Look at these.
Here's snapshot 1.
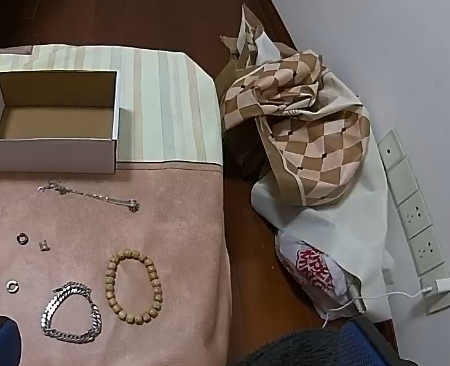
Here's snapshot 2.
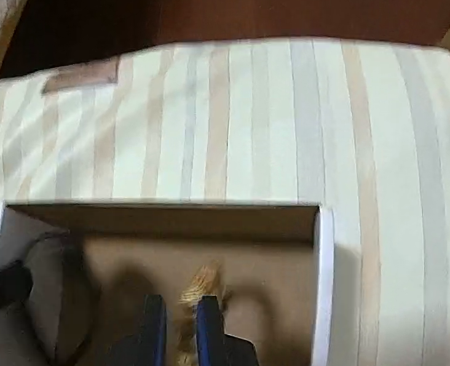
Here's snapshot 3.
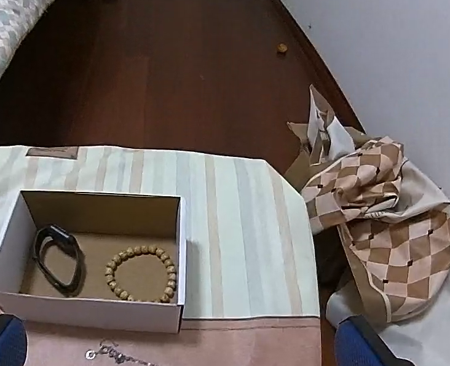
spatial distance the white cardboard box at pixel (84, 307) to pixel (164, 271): 11.1 cm
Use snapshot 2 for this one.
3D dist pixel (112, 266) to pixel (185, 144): 9.5 cm
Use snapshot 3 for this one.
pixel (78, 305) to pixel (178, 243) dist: 11.1 cm
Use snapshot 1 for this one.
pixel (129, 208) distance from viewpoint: 44.9 cm
